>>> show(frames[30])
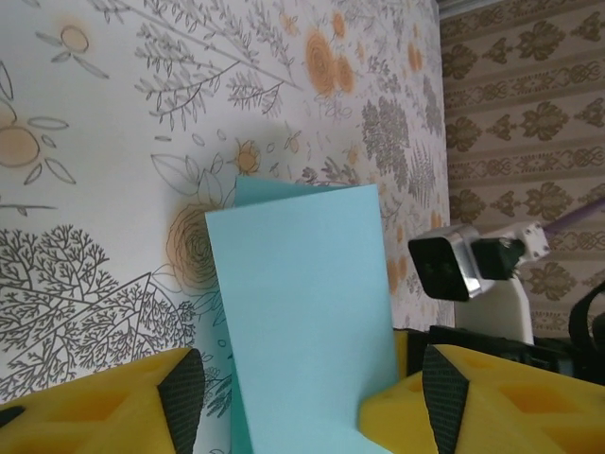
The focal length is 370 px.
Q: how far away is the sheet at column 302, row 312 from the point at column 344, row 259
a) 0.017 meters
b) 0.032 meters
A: b
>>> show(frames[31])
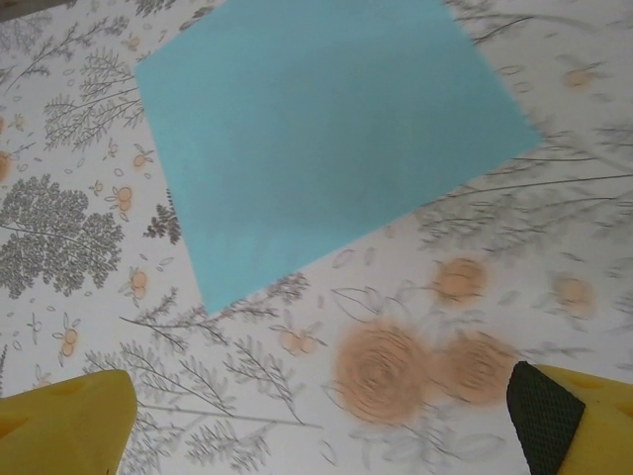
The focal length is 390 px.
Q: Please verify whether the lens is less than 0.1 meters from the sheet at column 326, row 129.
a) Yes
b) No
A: b
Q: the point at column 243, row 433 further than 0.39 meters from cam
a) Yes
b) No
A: b
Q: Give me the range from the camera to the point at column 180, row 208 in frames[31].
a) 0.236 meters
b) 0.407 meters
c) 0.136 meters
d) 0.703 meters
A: a
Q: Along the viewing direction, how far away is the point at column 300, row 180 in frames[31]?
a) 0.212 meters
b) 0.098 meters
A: a
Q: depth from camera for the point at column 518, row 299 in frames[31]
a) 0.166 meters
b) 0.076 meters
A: a
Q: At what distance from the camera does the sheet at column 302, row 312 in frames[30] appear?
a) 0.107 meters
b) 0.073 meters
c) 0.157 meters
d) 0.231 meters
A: c
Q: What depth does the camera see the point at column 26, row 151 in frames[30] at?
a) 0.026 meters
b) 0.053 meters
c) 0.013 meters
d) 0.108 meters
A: d
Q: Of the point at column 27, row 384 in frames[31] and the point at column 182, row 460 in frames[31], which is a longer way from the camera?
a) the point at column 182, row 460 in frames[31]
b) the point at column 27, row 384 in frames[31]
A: b
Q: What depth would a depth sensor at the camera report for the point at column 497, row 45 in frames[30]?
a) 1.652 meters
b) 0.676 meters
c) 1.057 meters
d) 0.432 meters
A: b
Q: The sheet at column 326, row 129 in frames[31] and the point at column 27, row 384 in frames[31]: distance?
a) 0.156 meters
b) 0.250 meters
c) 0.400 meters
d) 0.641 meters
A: b
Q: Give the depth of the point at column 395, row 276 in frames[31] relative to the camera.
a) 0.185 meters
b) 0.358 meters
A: a
